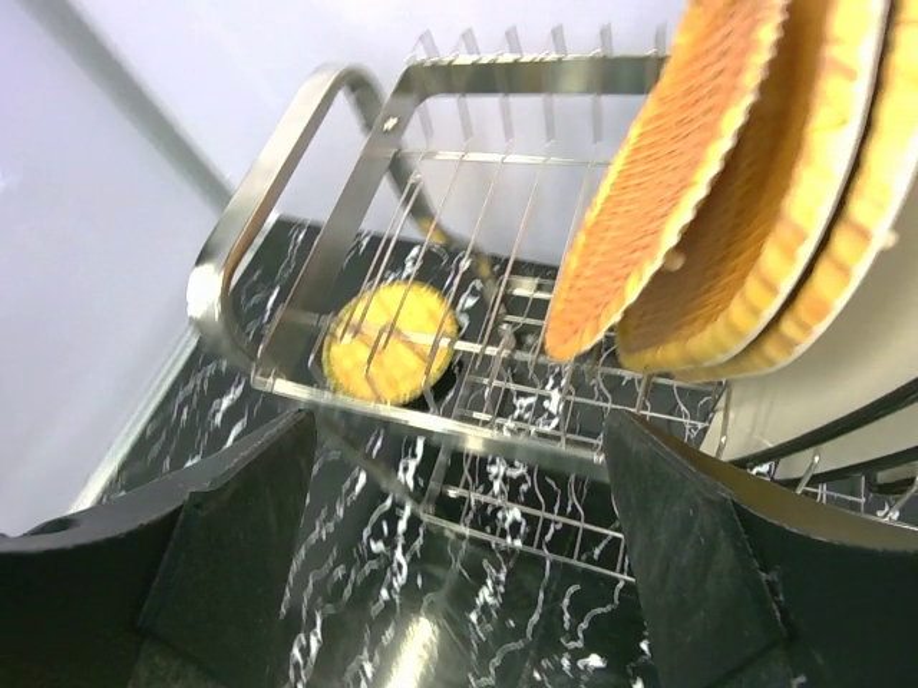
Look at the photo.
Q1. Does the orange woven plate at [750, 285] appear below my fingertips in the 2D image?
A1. no

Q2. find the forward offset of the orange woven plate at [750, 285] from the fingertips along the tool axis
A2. 24 mm

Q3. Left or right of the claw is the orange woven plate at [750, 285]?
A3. right

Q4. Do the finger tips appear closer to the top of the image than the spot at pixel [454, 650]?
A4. yes

